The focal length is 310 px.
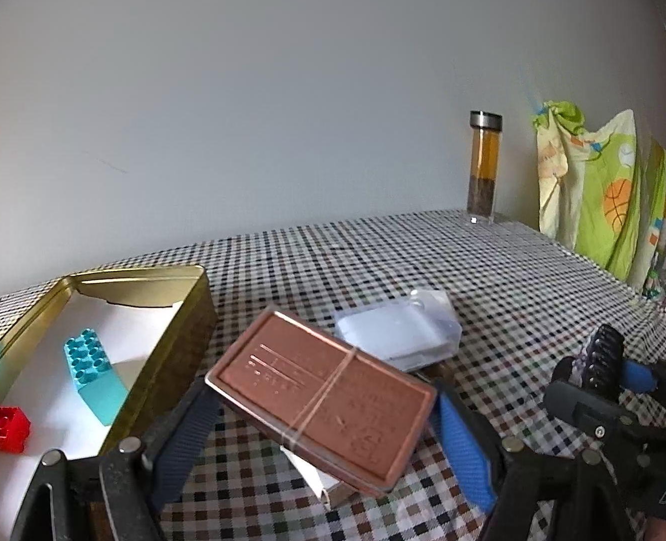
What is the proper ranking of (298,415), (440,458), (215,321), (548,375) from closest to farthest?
(298,415), (440,458), (548,375), (215,321)

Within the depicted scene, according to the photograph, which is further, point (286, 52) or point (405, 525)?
point (286, 52)

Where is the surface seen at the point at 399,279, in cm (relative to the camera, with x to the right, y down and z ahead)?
(7.3, 1.0, 33.3)

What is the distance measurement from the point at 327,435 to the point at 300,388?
18 mm

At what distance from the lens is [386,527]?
10.8 centimetres

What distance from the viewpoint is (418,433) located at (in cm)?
8.4

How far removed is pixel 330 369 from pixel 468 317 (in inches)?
8.59

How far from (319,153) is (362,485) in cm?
47.7

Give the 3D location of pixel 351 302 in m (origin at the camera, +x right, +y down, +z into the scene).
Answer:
(0.018, 0.031, 0.295)

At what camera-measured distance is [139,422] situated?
0.397 feet

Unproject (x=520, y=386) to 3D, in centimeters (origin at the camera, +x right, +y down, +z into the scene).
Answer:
(14.5, 8.4, 18.9)

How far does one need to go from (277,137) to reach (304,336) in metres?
0.42

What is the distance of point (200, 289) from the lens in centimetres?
23.2

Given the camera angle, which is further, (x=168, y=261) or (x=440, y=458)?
(x=168, y=261)

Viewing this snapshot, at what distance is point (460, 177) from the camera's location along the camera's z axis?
0.58m

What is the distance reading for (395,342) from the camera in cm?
18.8

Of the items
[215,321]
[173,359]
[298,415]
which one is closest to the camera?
[298,415]

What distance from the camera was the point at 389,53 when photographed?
42.9 cm

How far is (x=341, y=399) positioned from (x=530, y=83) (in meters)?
0.83

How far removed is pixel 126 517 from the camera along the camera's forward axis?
3.6cm

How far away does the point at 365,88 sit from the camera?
0.45 m

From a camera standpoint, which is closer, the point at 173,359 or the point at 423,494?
the point at 423,494
